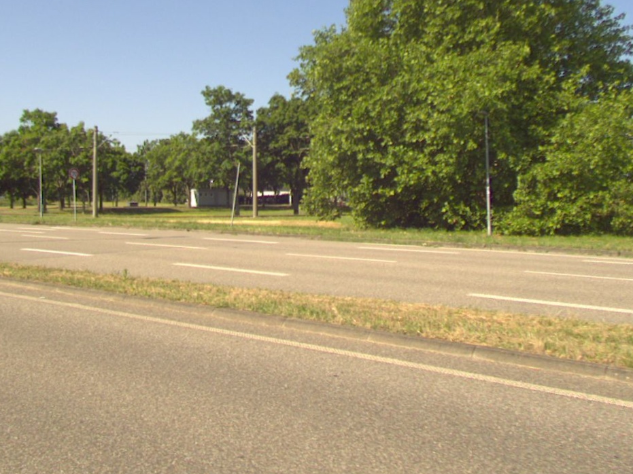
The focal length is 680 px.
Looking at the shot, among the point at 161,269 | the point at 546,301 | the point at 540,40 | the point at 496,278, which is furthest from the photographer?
the point at 540,40

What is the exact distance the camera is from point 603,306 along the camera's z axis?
1013 cm

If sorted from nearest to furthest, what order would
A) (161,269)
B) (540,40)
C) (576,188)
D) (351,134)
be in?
(161,269), (576,188), (351,134), (540,40)

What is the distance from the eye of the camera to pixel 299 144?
6665cm

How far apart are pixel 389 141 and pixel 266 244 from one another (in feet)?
23.3

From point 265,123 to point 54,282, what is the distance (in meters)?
57.9

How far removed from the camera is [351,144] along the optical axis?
2795 centimetres

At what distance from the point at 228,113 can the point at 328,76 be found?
33.6 m

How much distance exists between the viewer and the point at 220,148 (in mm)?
65146

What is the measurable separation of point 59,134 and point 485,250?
57.6 meters

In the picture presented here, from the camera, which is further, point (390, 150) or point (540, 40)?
point (540, 40)

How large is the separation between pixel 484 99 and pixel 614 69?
11739 mm

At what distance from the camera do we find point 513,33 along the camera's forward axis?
30.6 metres

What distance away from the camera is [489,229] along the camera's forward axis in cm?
2786

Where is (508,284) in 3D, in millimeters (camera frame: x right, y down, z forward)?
(3323, 794, 12542)

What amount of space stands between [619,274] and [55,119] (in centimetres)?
6511

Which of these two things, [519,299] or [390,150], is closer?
[519,299]

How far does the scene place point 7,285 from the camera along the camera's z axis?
32.6 ft

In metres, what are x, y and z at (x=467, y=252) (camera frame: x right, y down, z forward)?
(4.40, 0.40, 20.93)

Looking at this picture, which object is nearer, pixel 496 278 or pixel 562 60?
pixel 496 278

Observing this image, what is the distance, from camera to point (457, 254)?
64.6 ft

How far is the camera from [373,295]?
10925 millimetres

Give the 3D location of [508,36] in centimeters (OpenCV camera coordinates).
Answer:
(825, -850, 3004)
